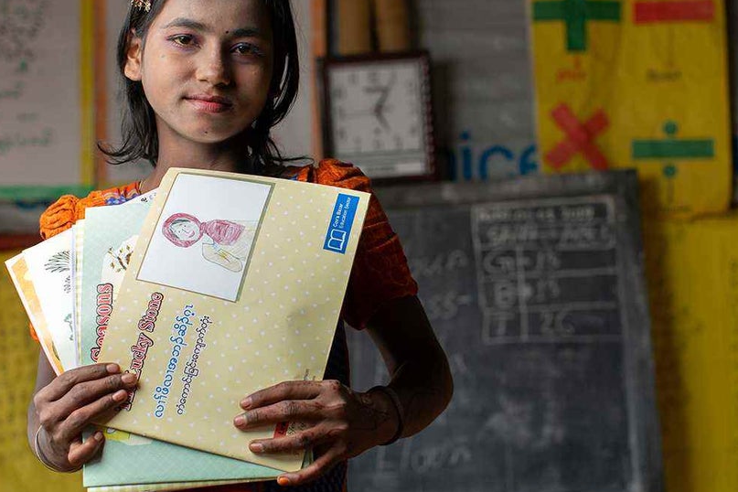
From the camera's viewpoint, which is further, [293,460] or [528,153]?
[528,153]

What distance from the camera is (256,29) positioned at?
871mm

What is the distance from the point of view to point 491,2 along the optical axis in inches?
99.4

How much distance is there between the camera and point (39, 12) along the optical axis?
97.8 inches

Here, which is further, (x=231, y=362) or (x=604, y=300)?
(x=604, y=300)

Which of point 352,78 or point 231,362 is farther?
point 352,78

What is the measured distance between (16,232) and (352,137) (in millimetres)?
838

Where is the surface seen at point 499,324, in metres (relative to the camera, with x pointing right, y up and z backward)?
(0.30, -0.18, -2.40)

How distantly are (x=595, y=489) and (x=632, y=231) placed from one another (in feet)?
1.96

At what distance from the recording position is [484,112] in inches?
98.9

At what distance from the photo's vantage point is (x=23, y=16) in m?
2.48

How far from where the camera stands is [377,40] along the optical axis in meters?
2.52

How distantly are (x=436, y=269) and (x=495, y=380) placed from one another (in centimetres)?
29

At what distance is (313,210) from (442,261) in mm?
1615

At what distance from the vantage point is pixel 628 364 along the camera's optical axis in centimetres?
236

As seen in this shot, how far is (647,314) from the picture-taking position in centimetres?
235

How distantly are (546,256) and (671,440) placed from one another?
547 millimetres

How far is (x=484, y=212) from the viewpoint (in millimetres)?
2408

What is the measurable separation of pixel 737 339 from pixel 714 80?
24.8 inches

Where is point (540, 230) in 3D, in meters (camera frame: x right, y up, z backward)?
(0.40, 0.04, -2.40)

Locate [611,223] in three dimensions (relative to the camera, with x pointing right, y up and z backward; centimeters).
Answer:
(56, 5, -239)
